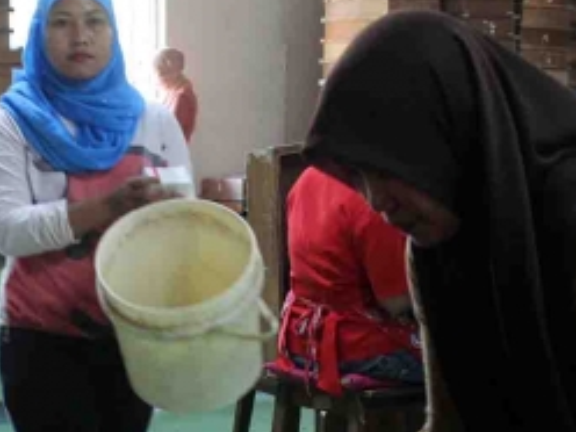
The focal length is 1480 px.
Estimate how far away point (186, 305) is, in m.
2.072
